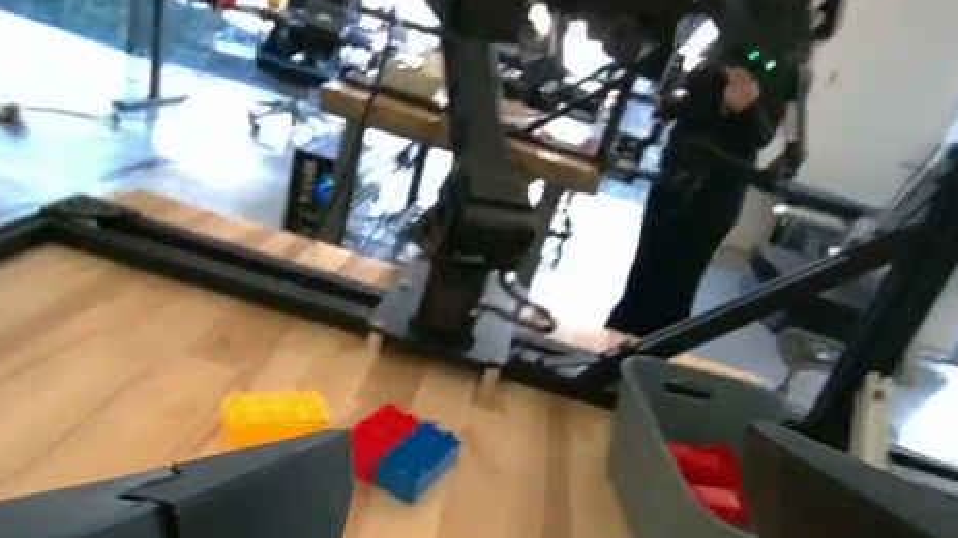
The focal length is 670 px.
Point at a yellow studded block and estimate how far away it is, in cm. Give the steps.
Position in the image: (263, 416)
Edges: (222, 421), (327, 417)
Size in pixels = sqrt((327 - 222)**2 + (421 - 417)**2) = 105 px
Actual size ~ 6.6 cm
Distance from the camera = focal length * actual size / size in pixels = 670 * 6.6 / 105 = 42.1 cm
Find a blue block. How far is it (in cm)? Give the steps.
Position in the image: (425, 456)
Edges: (399, 442), (435, 479)
Size in pixels = sqrt((435 - 399)**2 + (479 - 442)**2) = 52 px
Actual size ~ 3.4 cm
Distance from the camera = focal length * actual size / size in pixels = 670 * 3.4 / 52 = 43.8 cm
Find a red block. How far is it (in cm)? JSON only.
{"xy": [379, 433], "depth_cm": 44.4}
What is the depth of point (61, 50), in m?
4.23
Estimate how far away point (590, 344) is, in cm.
71.4
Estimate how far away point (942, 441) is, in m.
2.83
